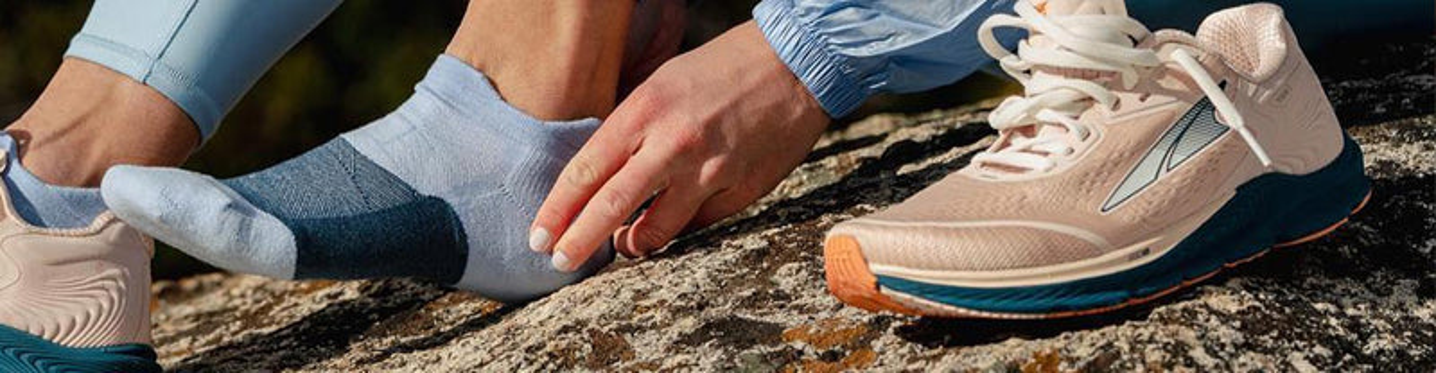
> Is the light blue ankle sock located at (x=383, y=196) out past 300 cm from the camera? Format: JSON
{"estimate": false}
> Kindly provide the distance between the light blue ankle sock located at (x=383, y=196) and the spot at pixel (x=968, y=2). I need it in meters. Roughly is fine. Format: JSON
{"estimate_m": 0.31}
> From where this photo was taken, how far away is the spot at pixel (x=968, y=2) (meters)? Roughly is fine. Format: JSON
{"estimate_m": 1.27}
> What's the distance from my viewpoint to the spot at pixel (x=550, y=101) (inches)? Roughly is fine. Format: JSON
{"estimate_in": 51}
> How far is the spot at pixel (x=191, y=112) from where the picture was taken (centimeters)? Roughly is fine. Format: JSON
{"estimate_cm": 133}
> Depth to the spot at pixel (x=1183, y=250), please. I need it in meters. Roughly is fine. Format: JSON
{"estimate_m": 1.09}
